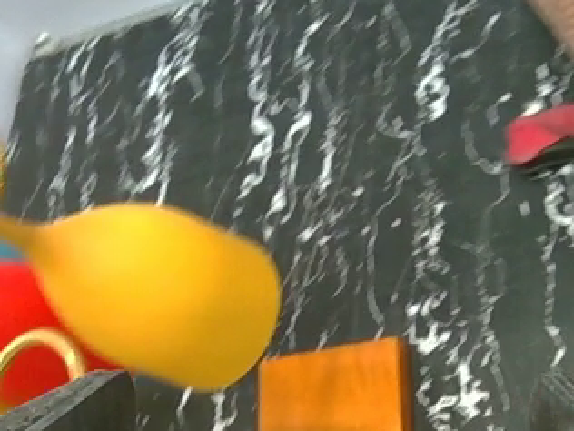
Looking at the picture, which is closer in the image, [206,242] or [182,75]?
[206,242]

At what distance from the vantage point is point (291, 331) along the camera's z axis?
57.3 cm

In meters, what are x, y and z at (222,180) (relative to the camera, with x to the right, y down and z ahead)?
(-0.058, -0.030, 0.682)

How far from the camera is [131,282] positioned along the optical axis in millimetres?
309

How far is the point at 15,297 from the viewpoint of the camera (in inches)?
14.22

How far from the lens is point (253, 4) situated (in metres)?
0.753

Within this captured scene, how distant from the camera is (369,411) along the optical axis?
1.586ft

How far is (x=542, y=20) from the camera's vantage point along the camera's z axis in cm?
55.0

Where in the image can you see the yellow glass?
(137,290)

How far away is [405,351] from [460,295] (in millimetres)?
56

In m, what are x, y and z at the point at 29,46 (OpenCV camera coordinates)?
(-0.323, -0.211, 0.977)

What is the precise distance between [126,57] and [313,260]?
15.16 inches

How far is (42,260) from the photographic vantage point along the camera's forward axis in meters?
0.304

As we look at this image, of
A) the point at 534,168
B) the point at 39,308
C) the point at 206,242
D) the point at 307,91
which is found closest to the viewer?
the point at 206,242

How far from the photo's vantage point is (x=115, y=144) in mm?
794

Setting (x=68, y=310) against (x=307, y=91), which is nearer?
(x=68, y=310)

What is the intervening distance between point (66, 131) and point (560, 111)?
57.1 centimetres

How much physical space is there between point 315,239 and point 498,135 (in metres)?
0.169
